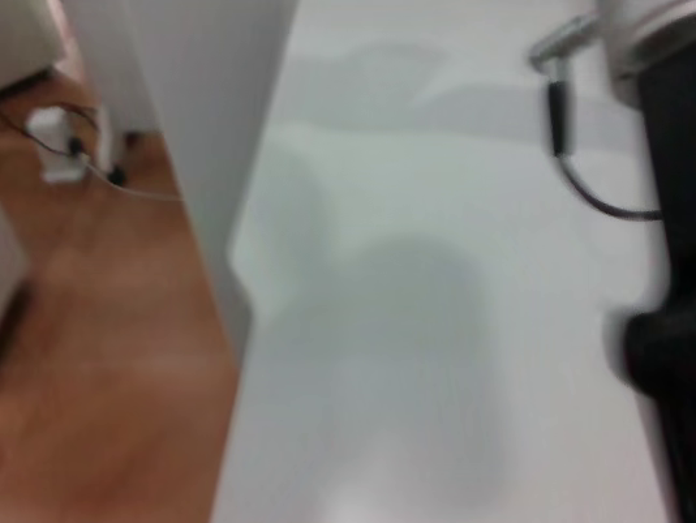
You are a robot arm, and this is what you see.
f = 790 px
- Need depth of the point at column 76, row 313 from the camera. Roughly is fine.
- 1.37 meters.
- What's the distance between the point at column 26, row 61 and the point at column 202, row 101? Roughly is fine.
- 1.36 meters.
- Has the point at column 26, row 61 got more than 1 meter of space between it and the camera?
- Yes.
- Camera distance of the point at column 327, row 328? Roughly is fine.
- 0.40 meters.
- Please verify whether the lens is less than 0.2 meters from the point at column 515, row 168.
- No.
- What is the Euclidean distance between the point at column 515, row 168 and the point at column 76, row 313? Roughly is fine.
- 1.07 meters.
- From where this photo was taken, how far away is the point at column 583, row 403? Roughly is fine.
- 0.36 meters.
